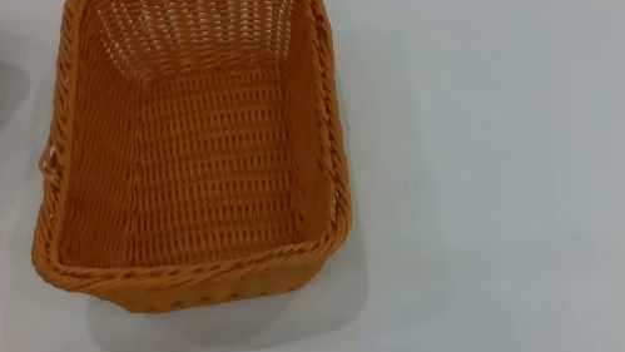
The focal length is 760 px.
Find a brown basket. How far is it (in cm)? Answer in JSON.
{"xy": [193, 164], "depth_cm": 60.8}
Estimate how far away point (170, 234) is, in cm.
57.1
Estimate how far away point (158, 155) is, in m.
0.615
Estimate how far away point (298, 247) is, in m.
0.447
